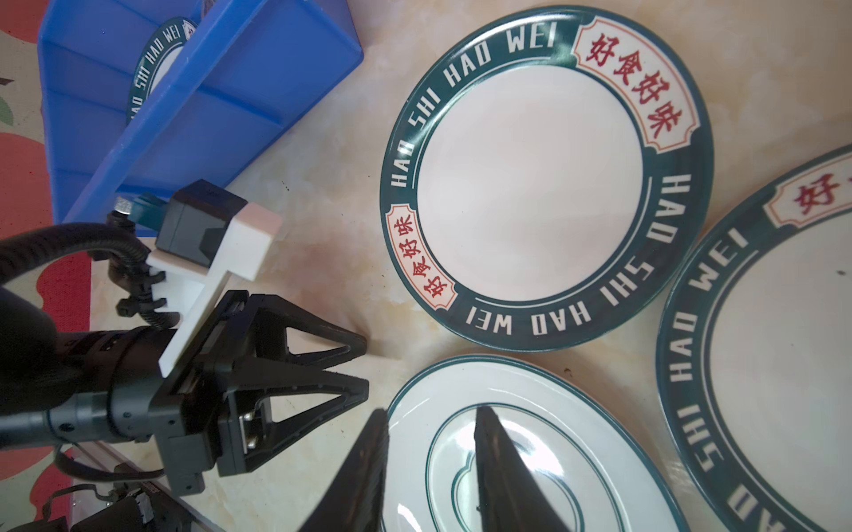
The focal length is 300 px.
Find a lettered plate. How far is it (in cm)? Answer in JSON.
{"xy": [548, 169], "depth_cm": 17.4}
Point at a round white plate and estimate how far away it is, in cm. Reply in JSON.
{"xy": [599, 479], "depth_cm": 16.0}
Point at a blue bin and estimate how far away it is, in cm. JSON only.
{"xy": [267, 54], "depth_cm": 20.6}
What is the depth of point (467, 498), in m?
0.20
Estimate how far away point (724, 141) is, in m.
0.14
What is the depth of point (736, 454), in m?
0.13
